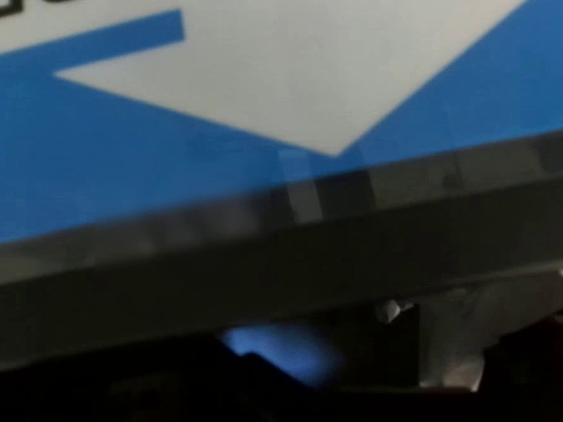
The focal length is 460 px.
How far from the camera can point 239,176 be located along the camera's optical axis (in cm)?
9.8

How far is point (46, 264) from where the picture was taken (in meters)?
0.10

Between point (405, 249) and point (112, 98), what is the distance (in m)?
0.07

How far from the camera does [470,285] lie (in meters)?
0.09

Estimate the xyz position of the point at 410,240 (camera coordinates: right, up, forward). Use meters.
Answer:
(0.026, -0.006, 0.095)

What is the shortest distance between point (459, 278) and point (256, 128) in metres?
0.05

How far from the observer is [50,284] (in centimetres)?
9.8

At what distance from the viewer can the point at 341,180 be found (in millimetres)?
97

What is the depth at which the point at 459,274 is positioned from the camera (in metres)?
0.09

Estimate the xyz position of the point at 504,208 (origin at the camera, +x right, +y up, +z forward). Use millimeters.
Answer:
(44, 0, 94)

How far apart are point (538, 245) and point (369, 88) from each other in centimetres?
4.6

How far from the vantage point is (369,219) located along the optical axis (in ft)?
0.31

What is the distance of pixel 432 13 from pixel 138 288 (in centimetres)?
8.5

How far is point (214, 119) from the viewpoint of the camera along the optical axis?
0.10 metres

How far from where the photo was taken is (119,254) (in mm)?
98

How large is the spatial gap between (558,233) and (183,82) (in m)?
0.08

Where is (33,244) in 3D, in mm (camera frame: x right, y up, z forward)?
(-54, -7, 99)

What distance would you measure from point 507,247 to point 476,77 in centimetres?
3.5
